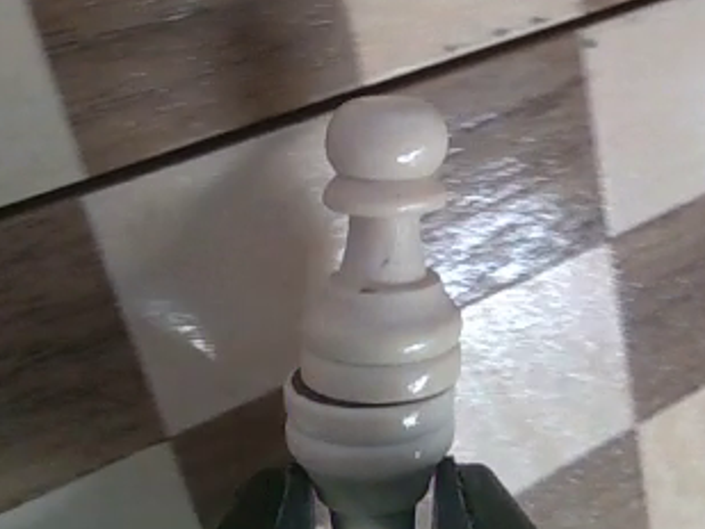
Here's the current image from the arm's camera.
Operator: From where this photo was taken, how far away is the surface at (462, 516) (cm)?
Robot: 7.9 cm.
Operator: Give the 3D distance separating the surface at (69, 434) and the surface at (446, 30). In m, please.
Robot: 0.059 m.
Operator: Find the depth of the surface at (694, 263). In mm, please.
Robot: 126 mm.
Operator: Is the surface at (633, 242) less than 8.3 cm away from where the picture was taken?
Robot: No.
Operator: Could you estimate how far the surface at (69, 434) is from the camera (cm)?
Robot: 9.3 cm.
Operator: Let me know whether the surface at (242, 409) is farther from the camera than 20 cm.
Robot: No.
